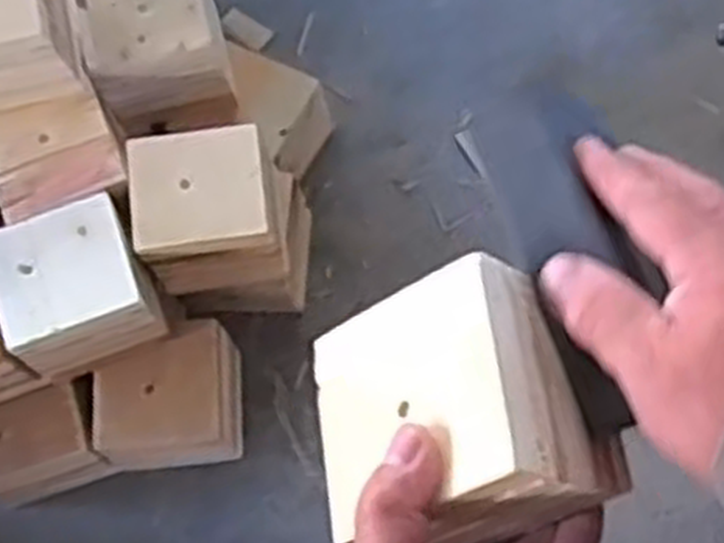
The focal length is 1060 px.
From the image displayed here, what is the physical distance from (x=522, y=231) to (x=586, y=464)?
10.0 centimetres

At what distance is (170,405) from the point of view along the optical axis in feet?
2.715

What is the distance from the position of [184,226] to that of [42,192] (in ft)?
0.368

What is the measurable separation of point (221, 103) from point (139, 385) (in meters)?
0.238

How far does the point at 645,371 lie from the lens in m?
0.364

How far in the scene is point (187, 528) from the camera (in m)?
0.834

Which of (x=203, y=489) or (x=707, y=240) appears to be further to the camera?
(x=203, y=489)

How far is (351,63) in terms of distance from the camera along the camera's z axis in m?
1.003

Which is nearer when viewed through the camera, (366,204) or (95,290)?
(95,290)

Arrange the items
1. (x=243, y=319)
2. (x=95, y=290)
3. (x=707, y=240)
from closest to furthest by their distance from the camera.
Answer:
(x=707, y=240), (x=95, y=290), (x=243, y=319)

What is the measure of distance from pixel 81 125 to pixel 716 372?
1.967 feet

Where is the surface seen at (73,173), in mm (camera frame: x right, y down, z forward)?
(-204, -69, 823)

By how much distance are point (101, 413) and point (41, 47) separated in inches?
10.40

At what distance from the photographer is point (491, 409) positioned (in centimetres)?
38.0

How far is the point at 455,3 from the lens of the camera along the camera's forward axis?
39.01 inches

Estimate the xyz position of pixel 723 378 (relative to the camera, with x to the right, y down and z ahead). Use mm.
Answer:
(123, 36, 348)

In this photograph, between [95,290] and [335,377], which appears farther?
[95,290]

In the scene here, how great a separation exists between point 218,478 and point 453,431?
1.606ft

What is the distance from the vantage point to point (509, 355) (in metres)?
0.393

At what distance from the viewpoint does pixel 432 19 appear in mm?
988

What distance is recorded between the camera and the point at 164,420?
831mm

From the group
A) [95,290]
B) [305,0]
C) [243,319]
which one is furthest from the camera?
[305,0]

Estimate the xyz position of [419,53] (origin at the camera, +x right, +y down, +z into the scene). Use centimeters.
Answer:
(5.4, -19.5, 97.7)
